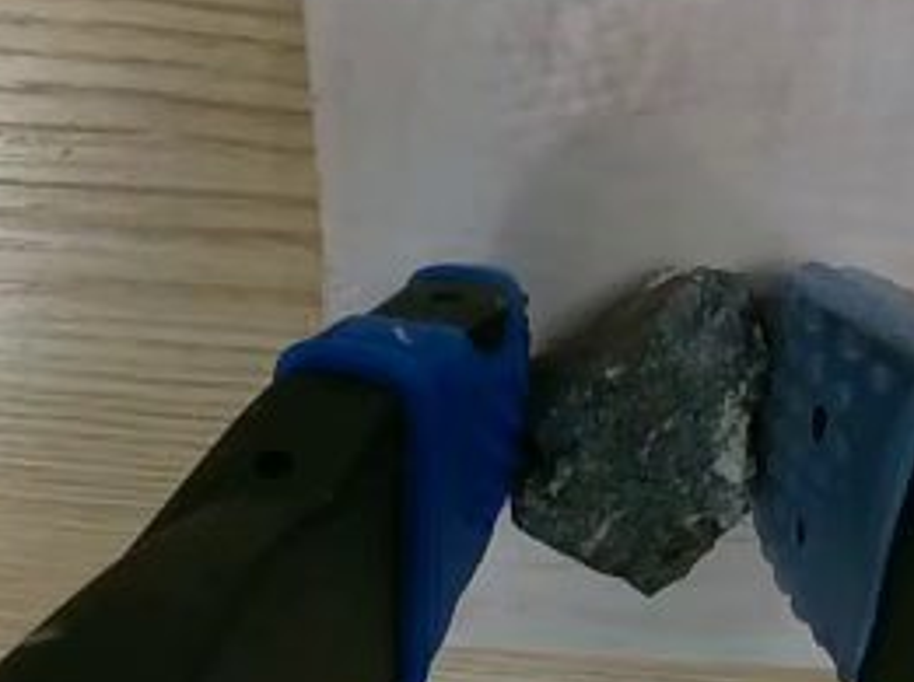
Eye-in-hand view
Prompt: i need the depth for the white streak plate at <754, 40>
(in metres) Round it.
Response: Roughly 0.10 m.

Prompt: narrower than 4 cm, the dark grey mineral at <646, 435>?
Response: Yes.

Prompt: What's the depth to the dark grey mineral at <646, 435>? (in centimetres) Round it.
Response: Roughly 13 cm.

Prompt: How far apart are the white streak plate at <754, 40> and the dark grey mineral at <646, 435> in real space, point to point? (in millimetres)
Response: Roughly 40 mm.

